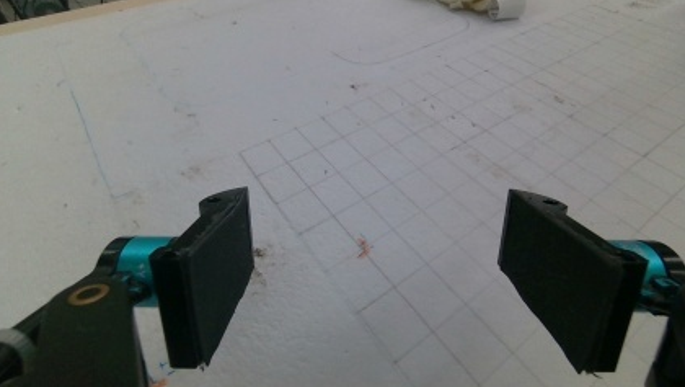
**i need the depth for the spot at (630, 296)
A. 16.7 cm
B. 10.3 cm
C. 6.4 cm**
C.

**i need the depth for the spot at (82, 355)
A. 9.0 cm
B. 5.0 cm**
B.

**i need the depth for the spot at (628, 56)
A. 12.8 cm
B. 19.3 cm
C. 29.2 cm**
C.

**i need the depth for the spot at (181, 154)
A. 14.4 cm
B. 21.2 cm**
B.

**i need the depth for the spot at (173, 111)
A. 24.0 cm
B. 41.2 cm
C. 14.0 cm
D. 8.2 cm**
A.

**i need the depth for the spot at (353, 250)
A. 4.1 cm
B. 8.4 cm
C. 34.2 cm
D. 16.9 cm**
D.

